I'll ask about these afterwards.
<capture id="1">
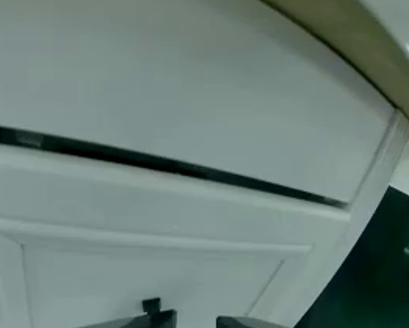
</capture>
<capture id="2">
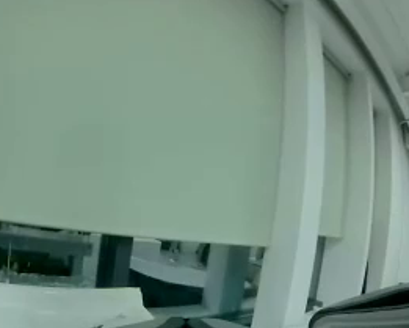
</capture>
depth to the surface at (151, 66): 88.1 centimetres.
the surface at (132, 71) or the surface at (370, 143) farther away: The surface at (370, 143).
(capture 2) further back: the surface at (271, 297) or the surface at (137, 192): The surface at (271, 297).
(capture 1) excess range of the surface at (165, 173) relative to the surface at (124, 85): 2.6 centimetres.
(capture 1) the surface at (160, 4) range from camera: 9.8 centimetres.
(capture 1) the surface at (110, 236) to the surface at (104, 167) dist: 4.2 centimetres.
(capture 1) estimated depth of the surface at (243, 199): 15.2 centimetres.
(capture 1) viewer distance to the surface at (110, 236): 12.7 centimetres.
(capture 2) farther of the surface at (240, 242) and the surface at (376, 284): The surface at (376, 284).
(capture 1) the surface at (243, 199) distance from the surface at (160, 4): 11.8 centimetres.
